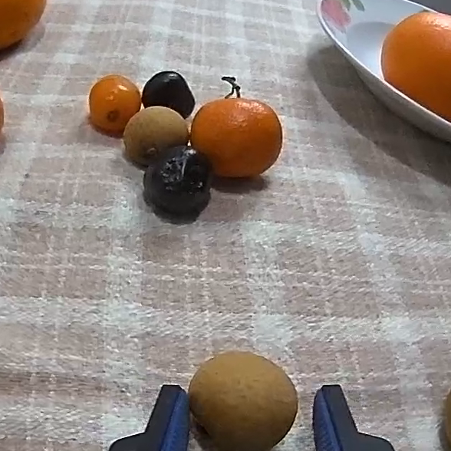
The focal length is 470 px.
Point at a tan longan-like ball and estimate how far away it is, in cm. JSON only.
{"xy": [156, 136], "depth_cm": 17.6}
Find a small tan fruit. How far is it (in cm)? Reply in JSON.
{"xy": [244, 399], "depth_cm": 11.3}
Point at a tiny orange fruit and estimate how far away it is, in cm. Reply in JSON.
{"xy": [113, 103], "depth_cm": 18.5}
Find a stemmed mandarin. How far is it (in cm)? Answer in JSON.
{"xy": [236, 136], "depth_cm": 17.1}
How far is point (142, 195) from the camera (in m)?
0.175
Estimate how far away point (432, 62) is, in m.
0.209
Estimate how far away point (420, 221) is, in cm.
20.6
